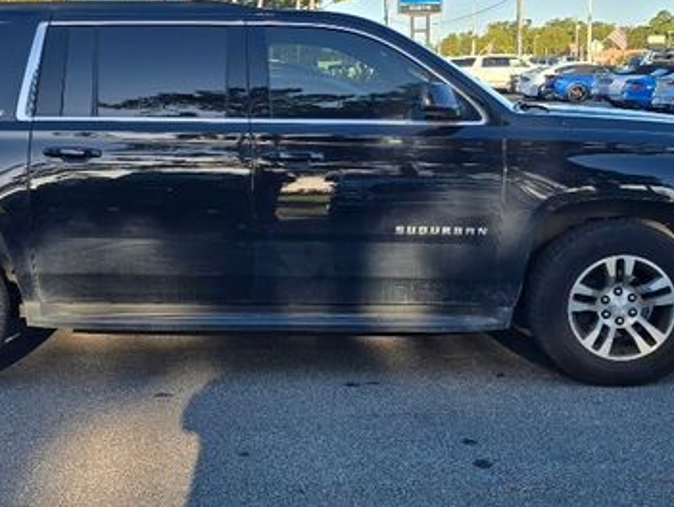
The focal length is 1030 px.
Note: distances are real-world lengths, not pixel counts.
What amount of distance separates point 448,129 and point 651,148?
1007 millimetres

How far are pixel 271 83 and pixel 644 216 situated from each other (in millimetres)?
2011

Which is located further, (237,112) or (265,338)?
(265,338)

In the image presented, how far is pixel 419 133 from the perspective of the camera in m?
5.14

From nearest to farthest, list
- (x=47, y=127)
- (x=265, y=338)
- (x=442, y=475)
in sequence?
1. (x=442, y=475)
2. (x=47, y=127)
3. (x=265, y=338)

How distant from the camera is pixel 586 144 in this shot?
5212mm

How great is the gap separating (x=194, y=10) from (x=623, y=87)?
31363 millimetres

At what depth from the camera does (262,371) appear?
5.57 m

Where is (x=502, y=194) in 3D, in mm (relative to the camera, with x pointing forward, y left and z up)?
(5193, -807, 289)

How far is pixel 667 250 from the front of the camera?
5326mm

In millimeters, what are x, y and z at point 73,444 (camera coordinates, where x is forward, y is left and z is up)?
(4457, 1158, -844)

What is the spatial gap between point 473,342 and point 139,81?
8.37 feet

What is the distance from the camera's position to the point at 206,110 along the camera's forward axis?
5.11 meters

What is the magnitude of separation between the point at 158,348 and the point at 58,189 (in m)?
1.39

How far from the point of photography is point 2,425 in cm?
469

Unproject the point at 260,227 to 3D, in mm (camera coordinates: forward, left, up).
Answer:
(5121, 383, 129)

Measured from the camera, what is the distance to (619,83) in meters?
35.6

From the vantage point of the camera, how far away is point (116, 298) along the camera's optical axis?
5169 mm

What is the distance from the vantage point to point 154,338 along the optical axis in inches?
246

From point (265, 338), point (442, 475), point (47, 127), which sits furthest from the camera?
point (265, 338)

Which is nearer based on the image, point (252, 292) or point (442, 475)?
point (442, 475)

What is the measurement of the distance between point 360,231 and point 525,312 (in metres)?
0.98
